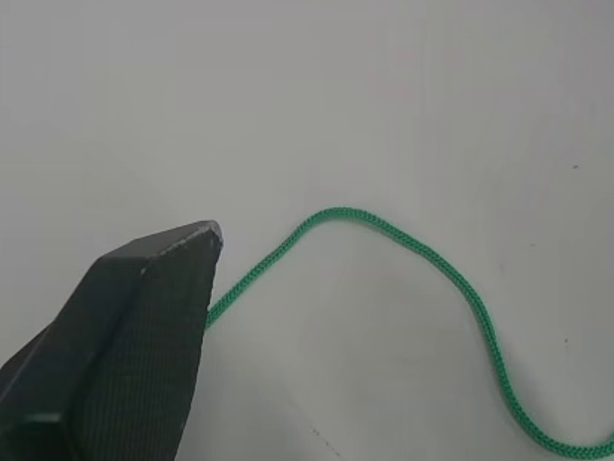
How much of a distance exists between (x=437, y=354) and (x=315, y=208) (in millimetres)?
55

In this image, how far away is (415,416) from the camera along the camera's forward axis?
5.39 inches

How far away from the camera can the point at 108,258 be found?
78mm

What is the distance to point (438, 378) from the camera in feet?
0.465

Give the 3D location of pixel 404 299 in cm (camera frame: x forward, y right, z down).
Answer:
(15.5, 2.6, 1.8)

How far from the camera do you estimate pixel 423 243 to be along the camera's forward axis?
163 millimetres

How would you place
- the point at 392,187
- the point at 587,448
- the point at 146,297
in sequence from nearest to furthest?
the point at 146,297, the point at 587,448, the point at 392,187

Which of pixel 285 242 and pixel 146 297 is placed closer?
pixel 146 297

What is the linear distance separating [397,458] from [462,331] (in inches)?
1.39

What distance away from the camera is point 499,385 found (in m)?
0.139

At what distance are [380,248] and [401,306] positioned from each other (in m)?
0.019

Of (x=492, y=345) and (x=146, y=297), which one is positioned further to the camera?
(x=492, y=345)

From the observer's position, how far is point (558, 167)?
0.576 feet

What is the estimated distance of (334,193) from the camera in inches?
6.91

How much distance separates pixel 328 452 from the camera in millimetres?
134

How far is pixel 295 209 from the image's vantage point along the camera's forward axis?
0.567 feet

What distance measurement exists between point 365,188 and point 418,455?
0.076 meters

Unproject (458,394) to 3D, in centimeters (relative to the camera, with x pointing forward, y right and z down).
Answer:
(13.9, 3.6, 3.9)

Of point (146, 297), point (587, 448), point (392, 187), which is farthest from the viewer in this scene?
point (392, 187)

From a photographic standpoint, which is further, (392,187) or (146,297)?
(392,187)

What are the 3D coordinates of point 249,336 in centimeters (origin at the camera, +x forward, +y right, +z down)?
(15.2, -1.4, 2.6)

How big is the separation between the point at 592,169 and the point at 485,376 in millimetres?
79

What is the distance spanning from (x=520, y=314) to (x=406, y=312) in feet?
0.096
